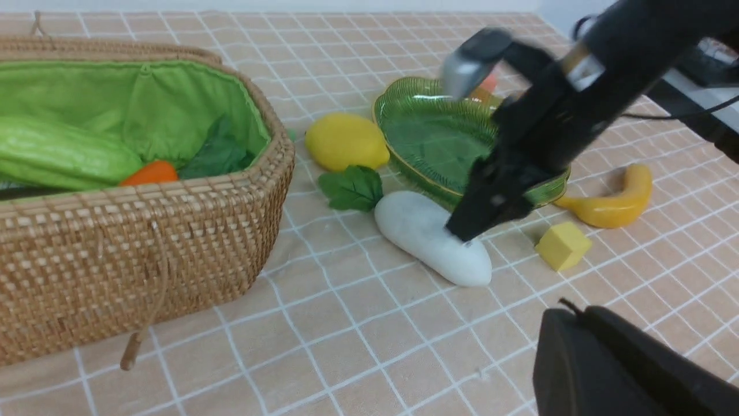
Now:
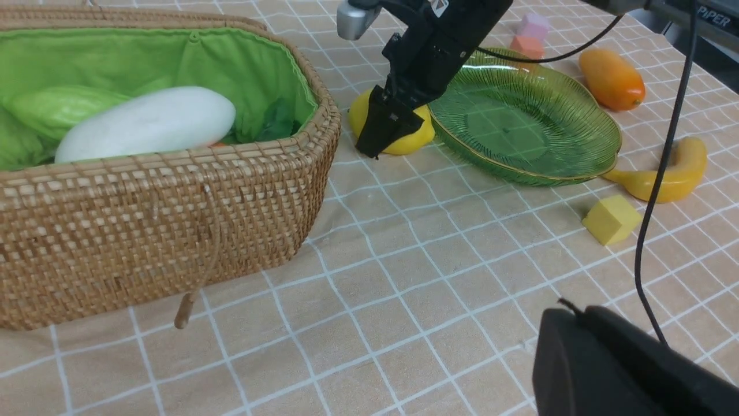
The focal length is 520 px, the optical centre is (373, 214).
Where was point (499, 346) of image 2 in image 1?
[455, 376]
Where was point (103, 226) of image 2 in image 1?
[45, 266]
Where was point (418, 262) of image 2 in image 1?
[376, 292]
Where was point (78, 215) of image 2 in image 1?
[17, 255]
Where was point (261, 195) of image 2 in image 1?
[211, 230]
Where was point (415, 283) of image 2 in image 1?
[373, 314]
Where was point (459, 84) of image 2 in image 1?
[415, 114]
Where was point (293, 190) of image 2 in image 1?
[245, 225]
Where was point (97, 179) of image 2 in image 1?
[38, 218]
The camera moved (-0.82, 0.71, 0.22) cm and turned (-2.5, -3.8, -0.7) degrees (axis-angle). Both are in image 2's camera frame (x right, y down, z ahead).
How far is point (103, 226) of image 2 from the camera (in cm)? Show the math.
In image 1: (45, 266)
Lens distortion: small
Without the rotation = (45, 266) rotated by (2.5, 3.8, 0.7) degrees = (92, 238)
Disparity in y = 238 - 226 = 12 px
Pixels from centre = 238 - 214 = 24 px
Depth = (focal length × move down - pixels from centre × move ahead) / disparity = (520 × 0.71 - 24 × 0.22) / 12 = (369.2 - 5.28) / 12 = 363.92 / 12 = 30.3 cm
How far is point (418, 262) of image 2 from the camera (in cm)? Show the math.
In image 1: (376, 292)
Lens distortion: small
Without the rotation = (376, 292) rotated by (2.5, 3.8, 0.7) degrees = (410, 269)
Disparity in x = 410 - 418 = -8 px, too small to triangulate
Depth ≈ 48.2 cm
